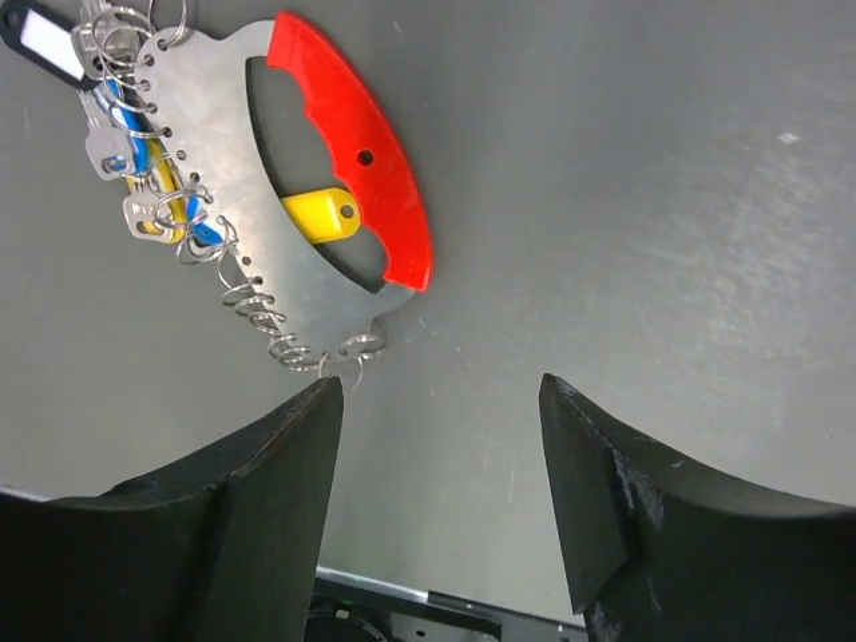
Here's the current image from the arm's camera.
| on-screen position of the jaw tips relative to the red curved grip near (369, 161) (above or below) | below |
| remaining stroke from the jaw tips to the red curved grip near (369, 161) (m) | 0.10 |
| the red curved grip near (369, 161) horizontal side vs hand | left |
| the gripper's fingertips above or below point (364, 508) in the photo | above |
